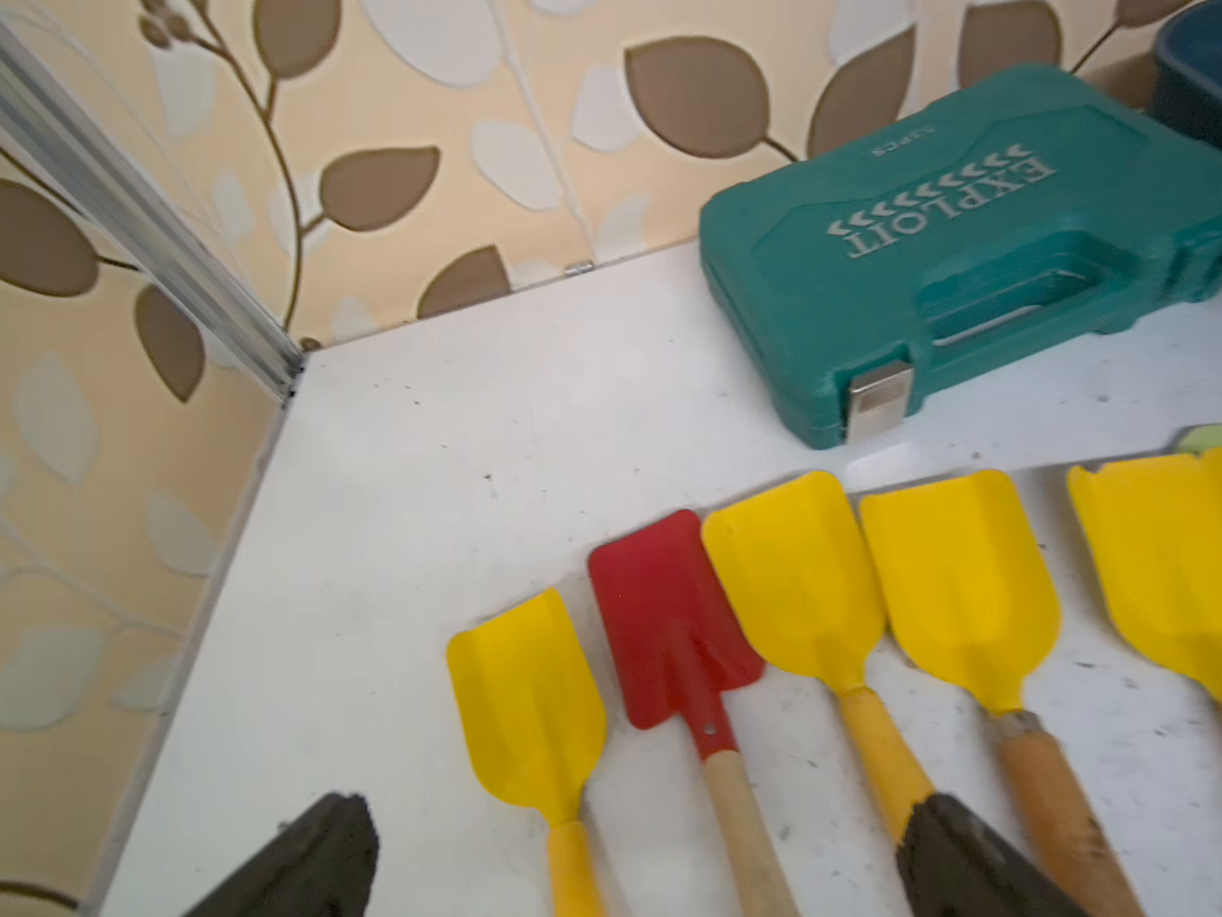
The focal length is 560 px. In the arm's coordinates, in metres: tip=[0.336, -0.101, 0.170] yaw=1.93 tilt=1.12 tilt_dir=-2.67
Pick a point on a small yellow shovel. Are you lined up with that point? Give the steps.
Small yellow shovel: pixel (530, 698)
Spot straight below the gripper: (727, 895)
Offset right in the picture ≈ -0.087 m
Offset up in the picture ≈ 0.076 m
Picture right, in the arm's axes = (cos(yaw), sin(yaw)) = (cos(1.93), sin(1.93)) = (-0.352, 0.936)
Picture up, in the arm's axes = (-sin(yaw), cos(yaw)) = (-0.936, -0.352)
Move = offset right × picture right + offset up × picture up = -0.087 × (-0.352, 0.936) + 0.076 × (-0.936, -0.352) = (-0.041, -0.108) m
Goal = tip + move = (0.336, -0.101) + (-0.041, -0.108) = (0.295, -0.209) m
Length of the move = √((-0.041)² + (-0.108)²) = 0.116 m
Lined up (within 0.02 m)? 0.116 ≥ 0.02, so no
